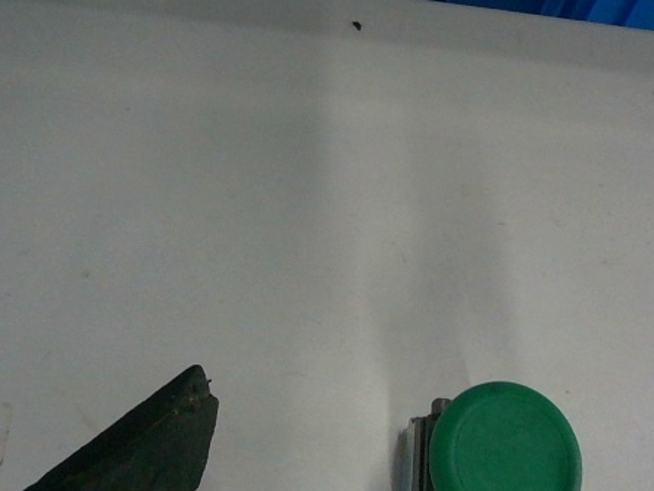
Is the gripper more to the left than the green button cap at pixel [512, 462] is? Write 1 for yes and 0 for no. 1
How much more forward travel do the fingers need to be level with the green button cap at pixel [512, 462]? That'd be 2.0 centimeters.
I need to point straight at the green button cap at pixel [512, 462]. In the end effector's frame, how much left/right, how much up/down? Shift 1.6 centimeters to the right and 4.1 centimeters down.
